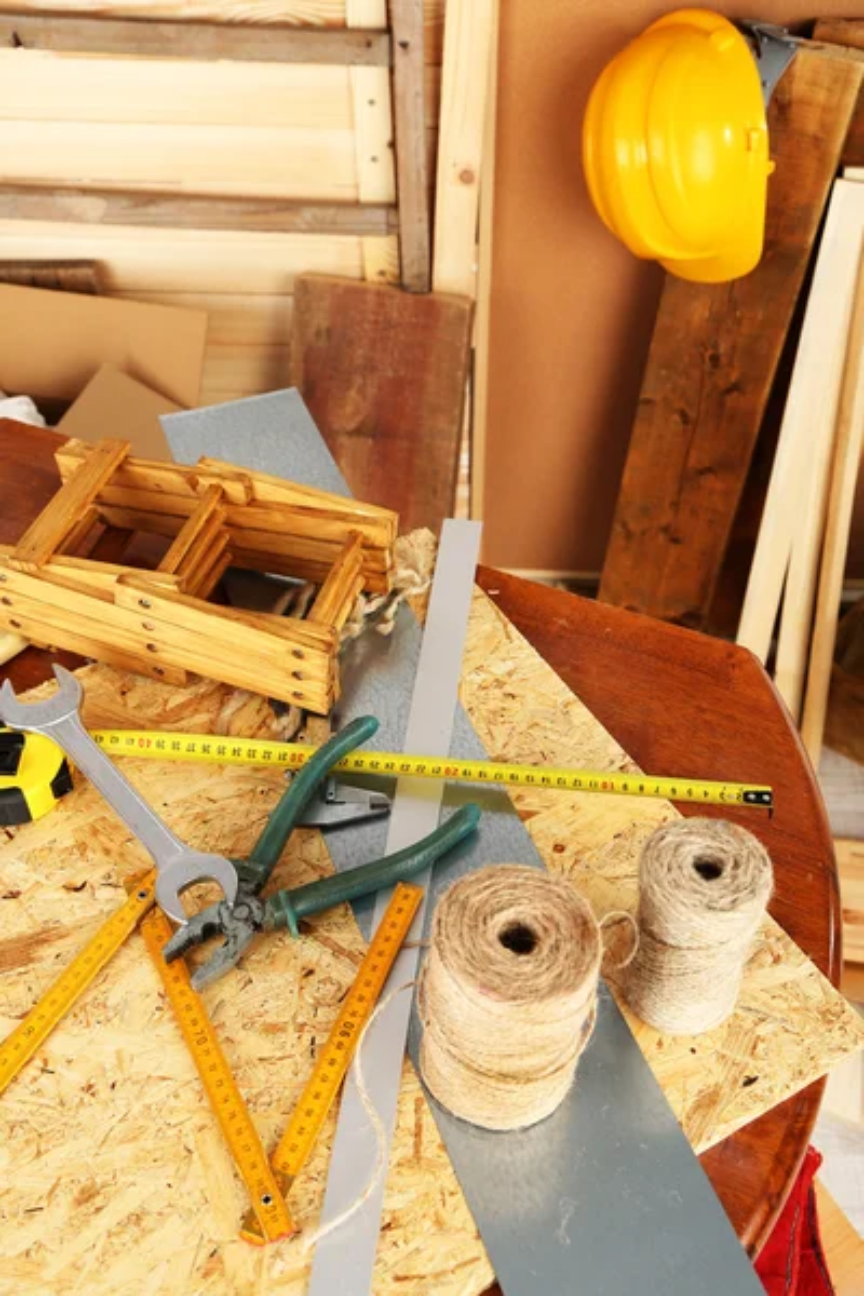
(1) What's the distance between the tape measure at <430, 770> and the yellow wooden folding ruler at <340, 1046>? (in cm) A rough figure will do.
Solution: 21cm
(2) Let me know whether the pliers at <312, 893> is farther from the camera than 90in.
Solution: no
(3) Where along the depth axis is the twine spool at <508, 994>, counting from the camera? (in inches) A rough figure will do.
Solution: 35in
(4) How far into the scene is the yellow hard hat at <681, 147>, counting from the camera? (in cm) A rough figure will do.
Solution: 143cm
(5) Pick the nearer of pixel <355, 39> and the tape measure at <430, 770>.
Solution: the tape measure at <430, 770>
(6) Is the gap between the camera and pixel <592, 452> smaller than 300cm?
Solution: yes
